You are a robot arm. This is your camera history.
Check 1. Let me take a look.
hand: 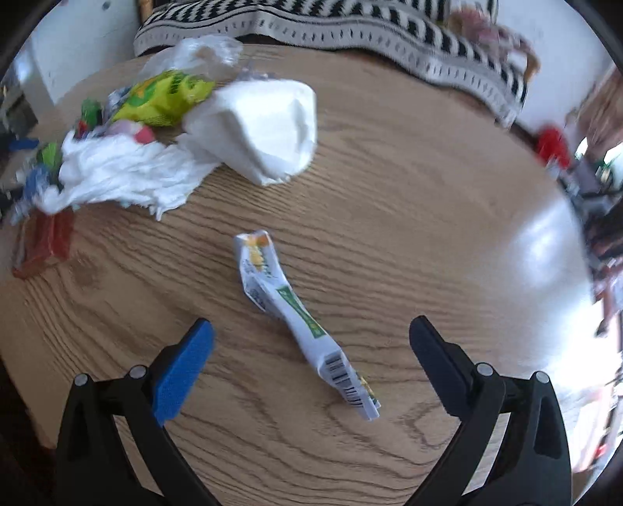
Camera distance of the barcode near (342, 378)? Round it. ~11 centimeters
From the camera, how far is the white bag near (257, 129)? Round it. ~10 centimeters
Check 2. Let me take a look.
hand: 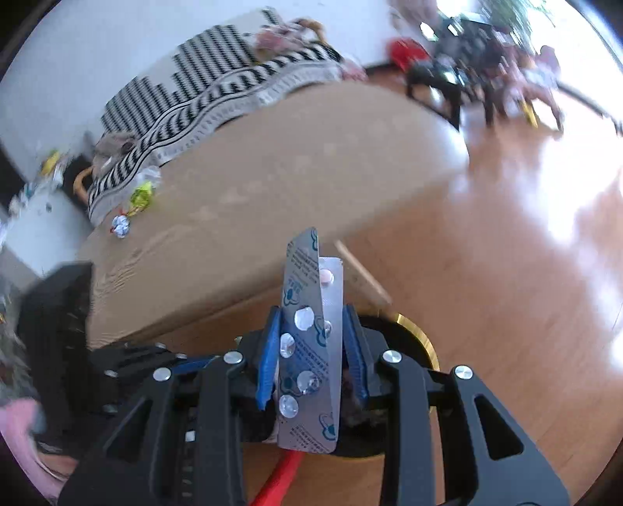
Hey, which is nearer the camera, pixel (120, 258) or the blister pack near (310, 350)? The blister pack near (310, 350)
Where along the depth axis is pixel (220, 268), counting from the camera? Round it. ~26 centimeters
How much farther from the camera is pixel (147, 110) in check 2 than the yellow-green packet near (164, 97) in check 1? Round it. 97 centimeters
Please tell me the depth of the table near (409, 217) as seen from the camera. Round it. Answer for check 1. ~16 centimeters
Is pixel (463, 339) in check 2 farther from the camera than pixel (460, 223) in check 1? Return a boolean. True
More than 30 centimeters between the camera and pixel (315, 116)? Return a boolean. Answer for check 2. True
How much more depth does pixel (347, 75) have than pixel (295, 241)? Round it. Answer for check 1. ~9 centimeters
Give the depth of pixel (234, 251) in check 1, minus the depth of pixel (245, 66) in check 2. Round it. -103 centimeters
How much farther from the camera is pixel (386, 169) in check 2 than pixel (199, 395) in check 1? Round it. 16 centimeters
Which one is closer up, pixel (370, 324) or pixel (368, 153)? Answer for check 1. Pixel (370, 324)
